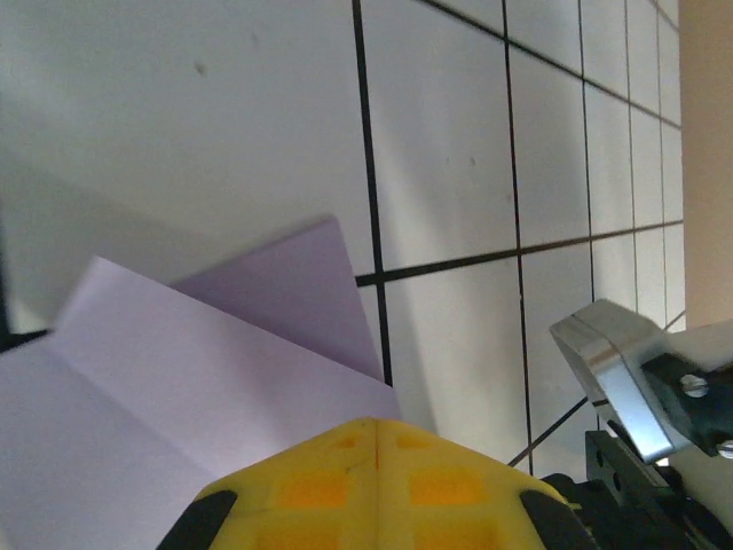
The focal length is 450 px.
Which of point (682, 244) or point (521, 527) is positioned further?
point (682, 244)

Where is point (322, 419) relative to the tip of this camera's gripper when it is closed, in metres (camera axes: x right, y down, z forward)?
(-0.014, 0.008, 0.040)

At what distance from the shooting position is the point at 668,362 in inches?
4.81

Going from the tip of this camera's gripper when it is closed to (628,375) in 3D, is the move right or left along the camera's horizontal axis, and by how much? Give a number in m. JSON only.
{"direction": "right", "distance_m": 0.073}

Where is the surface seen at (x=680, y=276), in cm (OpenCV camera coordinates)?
(34.4, -0.1, 48.7)

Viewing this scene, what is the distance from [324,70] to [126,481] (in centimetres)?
11.8

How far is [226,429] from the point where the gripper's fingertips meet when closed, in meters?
0.040

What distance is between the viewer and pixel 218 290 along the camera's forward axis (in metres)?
0.110

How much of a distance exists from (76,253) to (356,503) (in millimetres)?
72

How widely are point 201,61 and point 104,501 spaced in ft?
0.326

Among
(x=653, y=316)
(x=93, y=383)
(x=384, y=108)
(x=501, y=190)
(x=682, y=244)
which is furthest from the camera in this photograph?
(x=682, y=244)

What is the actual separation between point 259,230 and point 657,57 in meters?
0.465

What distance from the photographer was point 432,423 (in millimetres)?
171

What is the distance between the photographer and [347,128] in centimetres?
14.0

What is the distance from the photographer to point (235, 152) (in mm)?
113

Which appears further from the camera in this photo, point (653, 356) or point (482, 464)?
point (653, 356)

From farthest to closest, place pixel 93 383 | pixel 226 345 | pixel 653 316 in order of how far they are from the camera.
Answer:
pixel 653 316 → pixel 226 345 → pixel 93 383

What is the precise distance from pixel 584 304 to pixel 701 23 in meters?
0.456

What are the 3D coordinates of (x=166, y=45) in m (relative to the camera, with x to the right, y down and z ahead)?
(-0.044, -0.052, 0.101)

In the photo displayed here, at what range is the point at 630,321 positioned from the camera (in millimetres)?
136

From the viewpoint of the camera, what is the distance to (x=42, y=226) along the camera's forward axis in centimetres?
8.5

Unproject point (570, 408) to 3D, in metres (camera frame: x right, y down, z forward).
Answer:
(0.123, 0.078, 0.268)

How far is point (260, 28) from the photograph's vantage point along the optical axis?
11.8 cm

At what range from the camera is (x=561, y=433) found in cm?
25.8

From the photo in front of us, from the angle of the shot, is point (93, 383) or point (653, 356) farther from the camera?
point (653, 356)

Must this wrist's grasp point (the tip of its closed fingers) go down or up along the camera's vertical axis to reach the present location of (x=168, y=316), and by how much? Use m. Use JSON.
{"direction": "up", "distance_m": 0.025}

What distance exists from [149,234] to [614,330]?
0.428 ft
